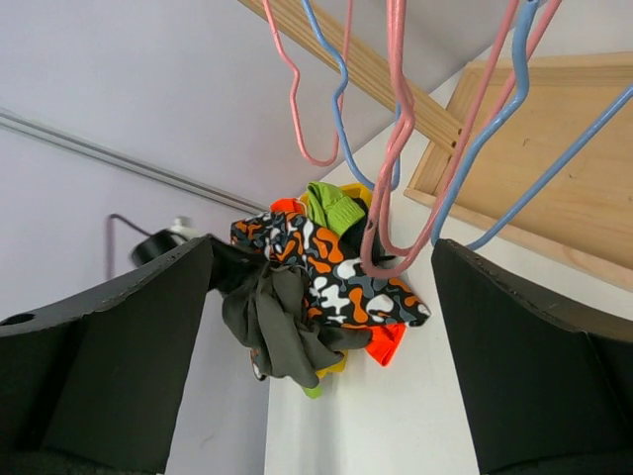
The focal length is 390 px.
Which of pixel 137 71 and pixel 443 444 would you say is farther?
pixel 137 71

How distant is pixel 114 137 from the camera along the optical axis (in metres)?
0.898

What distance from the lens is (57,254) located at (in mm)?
816

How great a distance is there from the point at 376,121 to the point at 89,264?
2.247 ft

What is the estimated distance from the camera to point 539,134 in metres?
0.560

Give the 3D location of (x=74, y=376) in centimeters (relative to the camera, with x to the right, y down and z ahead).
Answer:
(-4.3, 2.8, 7.1)

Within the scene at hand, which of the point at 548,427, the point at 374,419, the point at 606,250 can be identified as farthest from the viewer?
the point at 374,419

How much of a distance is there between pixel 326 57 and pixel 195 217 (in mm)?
654

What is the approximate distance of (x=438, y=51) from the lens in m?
0.672

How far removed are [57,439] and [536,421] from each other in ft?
0.303

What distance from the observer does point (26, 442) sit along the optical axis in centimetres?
6.1

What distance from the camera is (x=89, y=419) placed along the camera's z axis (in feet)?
0.249

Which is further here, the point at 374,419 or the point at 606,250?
the point at 374,419

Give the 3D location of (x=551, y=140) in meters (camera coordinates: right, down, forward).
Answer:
(0.346, -0.118, 0.540)

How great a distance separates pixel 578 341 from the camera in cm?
6.5

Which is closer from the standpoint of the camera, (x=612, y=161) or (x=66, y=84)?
(x=612, y=161)

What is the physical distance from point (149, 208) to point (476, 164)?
29.75 inches

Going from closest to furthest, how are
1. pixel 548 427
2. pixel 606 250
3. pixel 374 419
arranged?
pixel 548 427 < pixel 606 250 < pixel 374 419

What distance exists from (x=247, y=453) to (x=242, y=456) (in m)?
0.013

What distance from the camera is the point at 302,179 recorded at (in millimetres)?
985

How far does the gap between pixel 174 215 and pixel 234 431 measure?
1.798 ft

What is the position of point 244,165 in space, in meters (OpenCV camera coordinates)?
(-0.155, -0.144, 0.952)

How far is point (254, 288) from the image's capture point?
2.310 ft
